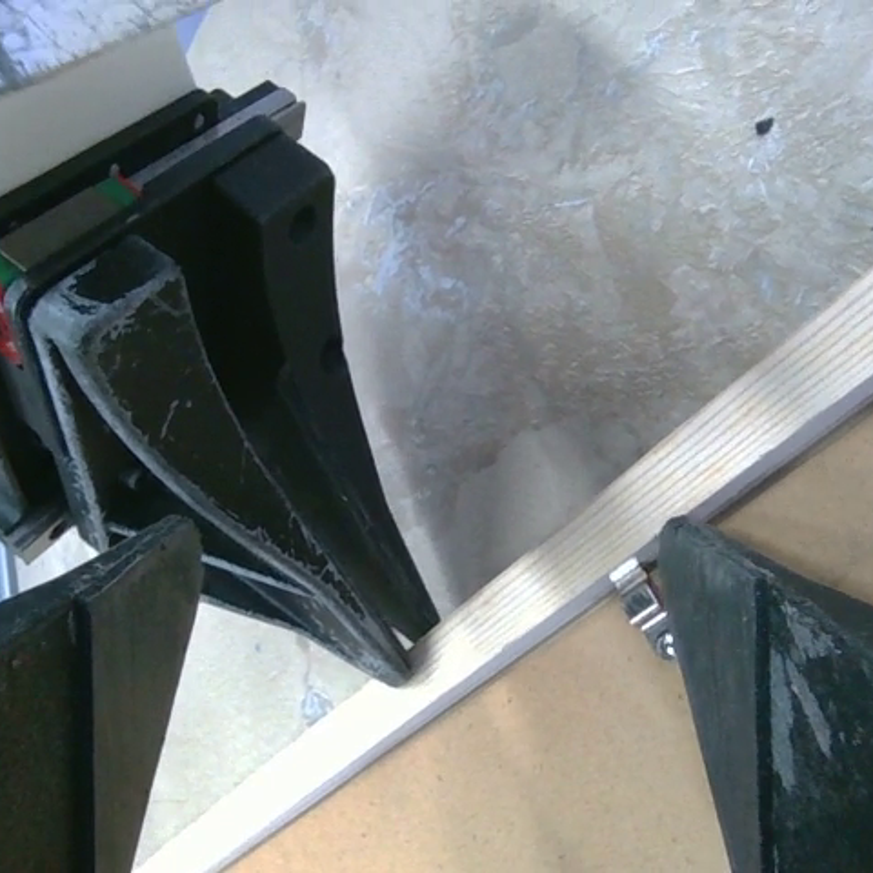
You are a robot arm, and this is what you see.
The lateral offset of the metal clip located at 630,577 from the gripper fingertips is 0.041 meters right.
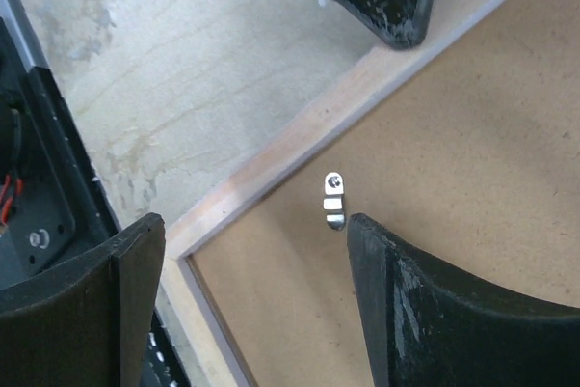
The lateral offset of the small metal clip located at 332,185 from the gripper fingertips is 0.031 meters right.
